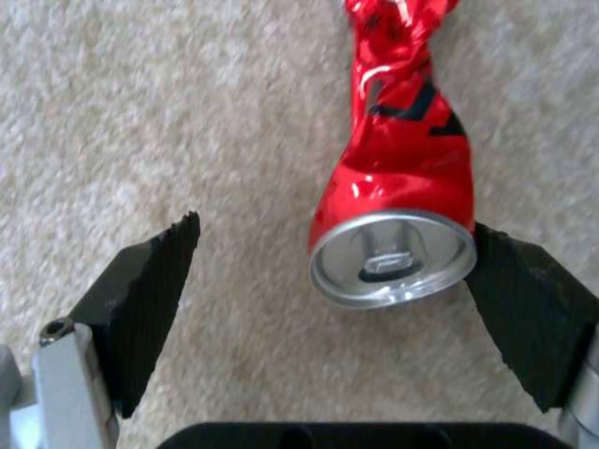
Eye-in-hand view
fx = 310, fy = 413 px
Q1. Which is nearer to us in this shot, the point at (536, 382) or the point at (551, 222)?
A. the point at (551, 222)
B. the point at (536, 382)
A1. B. the point at (536, 382)

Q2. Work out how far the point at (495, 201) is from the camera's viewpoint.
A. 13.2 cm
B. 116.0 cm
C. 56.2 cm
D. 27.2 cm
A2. A. 13.2 cm

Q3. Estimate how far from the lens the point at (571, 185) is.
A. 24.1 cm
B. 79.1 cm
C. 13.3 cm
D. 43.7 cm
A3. C. 13.3 cm

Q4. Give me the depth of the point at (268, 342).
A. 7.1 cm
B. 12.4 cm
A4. B. 12.4 cm

